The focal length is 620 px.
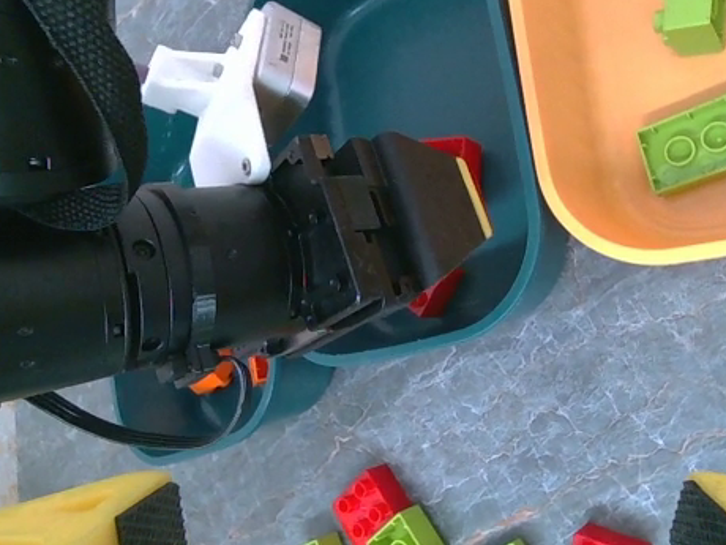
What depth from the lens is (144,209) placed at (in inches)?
7.36

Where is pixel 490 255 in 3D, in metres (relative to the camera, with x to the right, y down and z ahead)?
(0.069, -0.010, 0.332)

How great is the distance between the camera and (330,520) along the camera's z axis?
15.55 inches

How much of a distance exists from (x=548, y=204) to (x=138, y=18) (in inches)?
18.99

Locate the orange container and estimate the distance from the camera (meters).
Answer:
[592, 196], 0.266 meters

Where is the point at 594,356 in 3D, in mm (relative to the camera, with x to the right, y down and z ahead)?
(114, 41, 294)

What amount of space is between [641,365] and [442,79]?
196mm

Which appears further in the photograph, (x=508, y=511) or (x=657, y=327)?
(x=508, y=511)

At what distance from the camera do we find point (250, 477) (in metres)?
0.45

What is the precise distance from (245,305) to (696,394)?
202 mm

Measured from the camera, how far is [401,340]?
1.132 feet

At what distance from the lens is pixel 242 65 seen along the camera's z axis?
233 mm

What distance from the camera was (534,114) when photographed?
0.25 meters

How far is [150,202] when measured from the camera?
189 millimetres

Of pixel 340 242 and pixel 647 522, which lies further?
pixel 647 522

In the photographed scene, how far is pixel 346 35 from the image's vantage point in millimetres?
409

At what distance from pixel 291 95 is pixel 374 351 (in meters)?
0.13

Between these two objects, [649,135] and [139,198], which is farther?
[649,135]
